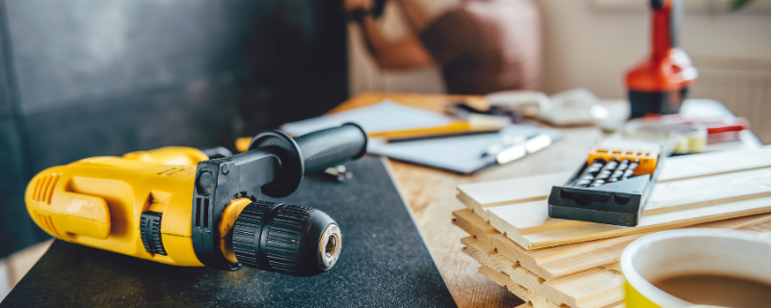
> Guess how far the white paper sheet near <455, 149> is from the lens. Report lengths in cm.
about 87.1 cm
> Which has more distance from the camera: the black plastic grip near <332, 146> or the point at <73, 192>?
the black plastic grip near <332, 146>
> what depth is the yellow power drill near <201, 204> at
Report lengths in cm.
about 48.3 cm
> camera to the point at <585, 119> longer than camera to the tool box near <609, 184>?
yes
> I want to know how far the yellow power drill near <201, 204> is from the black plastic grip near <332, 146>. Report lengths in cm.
about 18.8 cm
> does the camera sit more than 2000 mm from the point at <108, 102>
no
